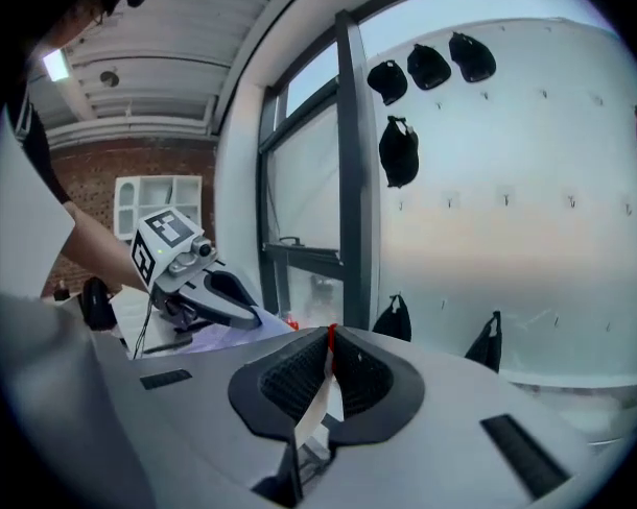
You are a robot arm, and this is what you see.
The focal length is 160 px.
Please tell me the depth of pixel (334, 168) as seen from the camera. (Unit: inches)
Depth: 24.1 inches.

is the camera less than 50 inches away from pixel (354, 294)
Yes.

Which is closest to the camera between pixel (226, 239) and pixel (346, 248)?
Pixel (346, 248) is the nearer one.

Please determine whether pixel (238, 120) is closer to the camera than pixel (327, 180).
No.

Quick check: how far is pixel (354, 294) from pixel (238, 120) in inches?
The distance is about 59.1 inches.

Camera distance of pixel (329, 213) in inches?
Maybe 26.3 inches.

